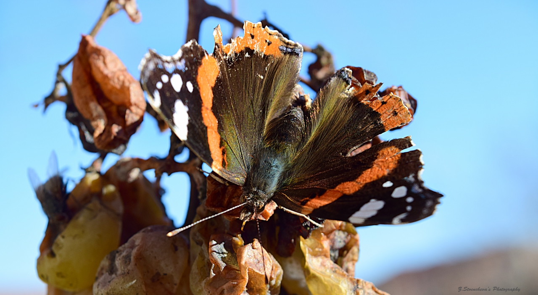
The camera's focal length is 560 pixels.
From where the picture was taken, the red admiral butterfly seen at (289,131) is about 9.4 cm away.
